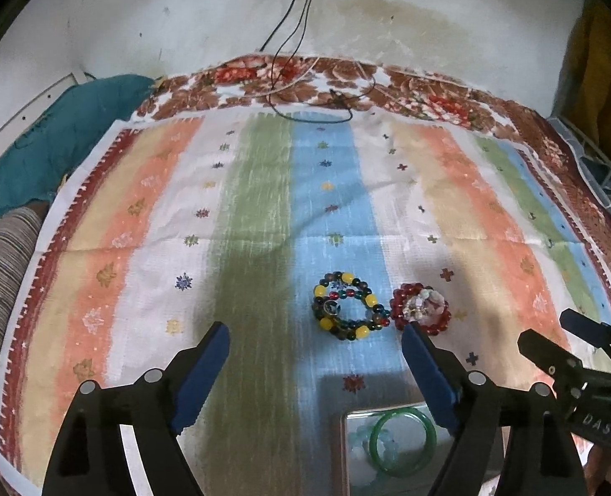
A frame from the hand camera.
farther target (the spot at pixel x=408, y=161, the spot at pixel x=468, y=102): The spot at pixel x=468, y=102.
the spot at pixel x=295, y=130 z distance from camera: 50 cm.
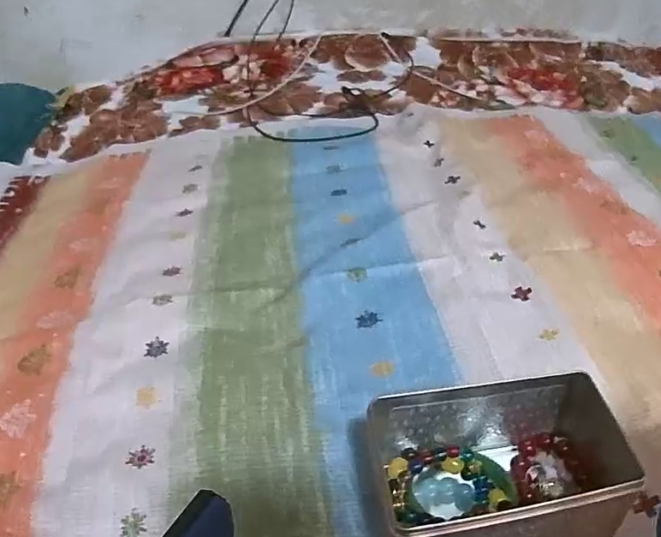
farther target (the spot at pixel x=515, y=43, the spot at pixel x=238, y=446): The spot at pixel x=515, y=43.
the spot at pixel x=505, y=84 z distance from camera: 92 cm.
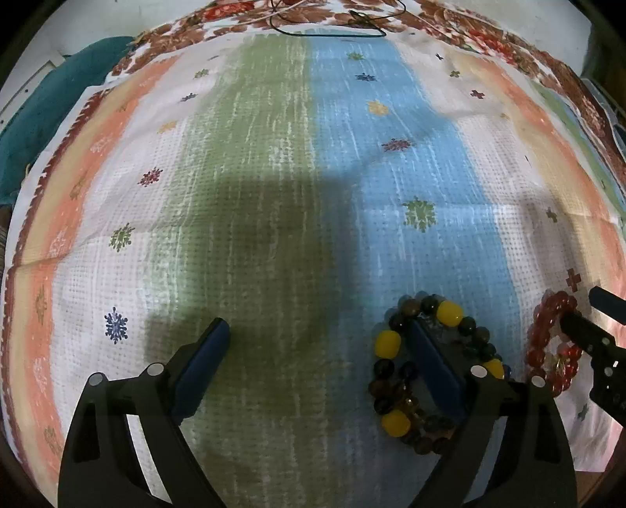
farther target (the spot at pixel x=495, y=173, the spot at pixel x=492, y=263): The spot at pixel x=495, y=173.
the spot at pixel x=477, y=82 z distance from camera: 21 cm.
